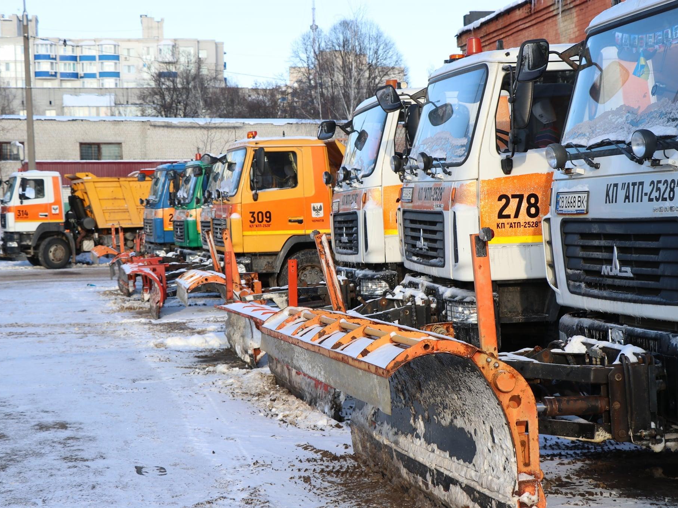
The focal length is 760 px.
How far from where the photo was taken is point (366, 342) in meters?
4.14

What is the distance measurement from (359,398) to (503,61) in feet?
10.9

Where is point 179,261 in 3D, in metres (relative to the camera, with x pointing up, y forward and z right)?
(-0.16, 16.15, -3.39)

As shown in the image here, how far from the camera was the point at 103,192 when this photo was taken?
23.2 m

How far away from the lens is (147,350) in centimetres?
962

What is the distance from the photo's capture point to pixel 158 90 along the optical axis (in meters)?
57.0

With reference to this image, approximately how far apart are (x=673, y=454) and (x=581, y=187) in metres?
2.00

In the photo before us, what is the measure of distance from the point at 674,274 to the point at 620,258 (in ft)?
1.39

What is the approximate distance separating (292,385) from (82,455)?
7.03 feet

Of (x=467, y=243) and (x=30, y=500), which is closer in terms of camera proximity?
(x=30, y=500)

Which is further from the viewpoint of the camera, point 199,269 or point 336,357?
point 199,269

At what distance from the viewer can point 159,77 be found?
5909cm

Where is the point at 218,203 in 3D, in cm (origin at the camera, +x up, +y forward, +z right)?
(87, 1315, -208)

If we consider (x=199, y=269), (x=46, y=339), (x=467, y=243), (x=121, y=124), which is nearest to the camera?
(x=467, y=243)

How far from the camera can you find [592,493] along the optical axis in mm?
4403

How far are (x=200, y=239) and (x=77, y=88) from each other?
49.6 m

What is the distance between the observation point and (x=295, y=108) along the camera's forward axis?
162 feet

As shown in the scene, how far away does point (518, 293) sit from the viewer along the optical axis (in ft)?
19.7

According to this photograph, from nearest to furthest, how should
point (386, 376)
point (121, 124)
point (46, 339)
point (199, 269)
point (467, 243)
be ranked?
point (386, 376) < point (467, 243) < point (46, 339) < point (199, 269) < point (121, 124)

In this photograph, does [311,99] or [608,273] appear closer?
[608,273]

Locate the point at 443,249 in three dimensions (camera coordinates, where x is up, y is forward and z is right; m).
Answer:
(0.04, 6.24, 0.86)

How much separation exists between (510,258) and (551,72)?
1.58m

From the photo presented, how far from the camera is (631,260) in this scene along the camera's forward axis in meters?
4.13
